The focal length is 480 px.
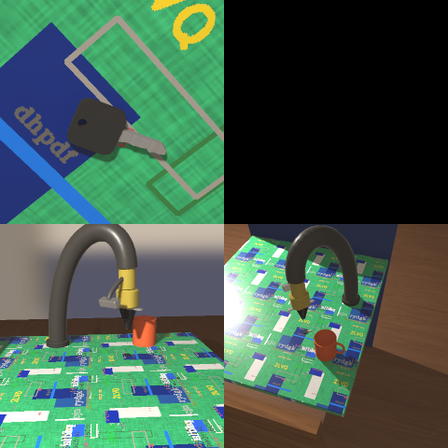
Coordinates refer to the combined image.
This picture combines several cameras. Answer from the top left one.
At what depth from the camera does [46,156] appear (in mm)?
208

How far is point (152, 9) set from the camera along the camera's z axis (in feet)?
0.601

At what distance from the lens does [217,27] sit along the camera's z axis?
0.612 feet

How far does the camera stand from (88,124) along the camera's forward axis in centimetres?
19.8

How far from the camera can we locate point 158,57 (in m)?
0.191

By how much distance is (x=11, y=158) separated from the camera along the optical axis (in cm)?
20.8

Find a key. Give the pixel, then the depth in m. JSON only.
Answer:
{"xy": [106, 130], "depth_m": 0.199}

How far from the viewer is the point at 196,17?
18.5 centimetres
